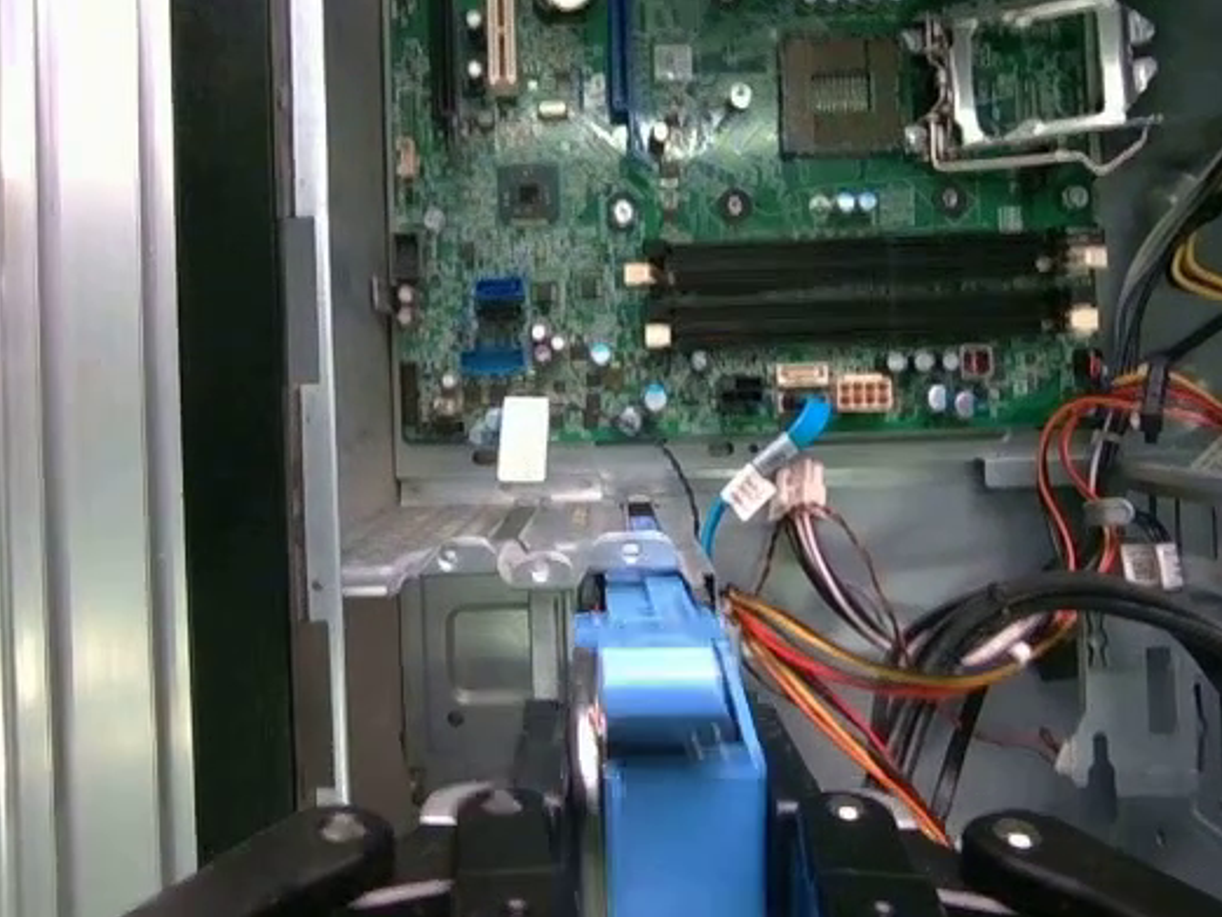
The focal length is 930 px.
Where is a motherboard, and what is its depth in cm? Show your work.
Pixel: (686, 214)
Endpoints: (390, 123), (1054, 123)
Span in pixels = 1054 − 390 = 664 px
Real span ≈ 22.4 cm
Depth = focal length × real span / span in pixels = 930 × 22.4 / 664 = 31.4 cm
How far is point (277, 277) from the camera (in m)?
0.171
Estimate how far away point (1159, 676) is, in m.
0.276
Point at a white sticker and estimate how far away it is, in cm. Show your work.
Pixel: (524, 413)
Endpoints: (520, 480), (527, 396)
Span in pixels = √((527 − 520)² + (480 − 396)²) = 84 px
Real span ≈ 2.5 cm
Depth = focal length × real span / span in pixels = 930 × 2.5 / 84 = 27.7 cm
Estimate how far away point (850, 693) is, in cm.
28.6
